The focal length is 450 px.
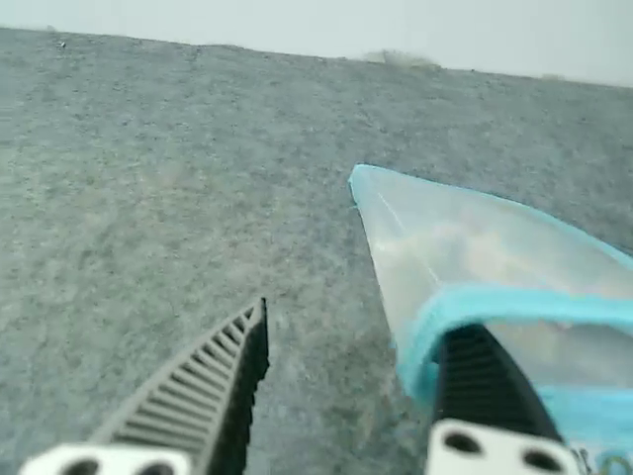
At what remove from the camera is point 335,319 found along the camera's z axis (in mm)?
241

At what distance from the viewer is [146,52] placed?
371 mm

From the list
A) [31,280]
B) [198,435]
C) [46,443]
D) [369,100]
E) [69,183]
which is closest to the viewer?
[198,435]

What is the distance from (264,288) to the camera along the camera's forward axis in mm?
249

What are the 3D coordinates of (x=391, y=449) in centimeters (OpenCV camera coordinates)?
(3.5, 9.7, 20.4)

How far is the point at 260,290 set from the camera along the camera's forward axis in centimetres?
24.7

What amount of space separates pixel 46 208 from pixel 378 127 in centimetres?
23.2

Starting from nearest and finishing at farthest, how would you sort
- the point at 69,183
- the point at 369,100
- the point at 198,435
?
the point at 198,435, the point at 69,183, the point at 369,100

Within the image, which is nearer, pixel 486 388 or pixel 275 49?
pixel 486 388

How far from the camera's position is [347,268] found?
260 mm

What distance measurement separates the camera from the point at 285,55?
0.389m

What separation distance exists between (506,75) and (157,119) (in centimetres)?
30.1

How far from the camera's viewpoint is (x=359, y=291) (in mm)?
252

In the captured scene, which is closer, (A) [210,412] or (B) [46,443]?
(A) [210,412]

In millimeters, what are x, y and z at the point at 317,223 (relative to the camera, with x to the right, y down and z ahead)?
(2, -9, 280)

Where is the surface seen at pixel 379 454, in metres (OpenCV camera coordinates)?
(0.029, 0.098, 0.202)

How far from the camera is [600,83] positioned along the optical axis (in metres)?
0.405

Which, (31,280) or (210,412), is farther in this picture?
(31,280)

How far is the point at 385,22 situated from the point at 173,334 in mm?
299

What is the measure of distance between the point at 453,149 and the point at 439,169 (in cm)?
2.7

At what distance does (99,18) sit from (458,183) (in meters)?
0.320

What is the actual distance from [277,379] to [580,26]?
1.221 ft

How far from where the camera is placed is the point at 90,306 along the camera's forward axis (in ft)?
0.766
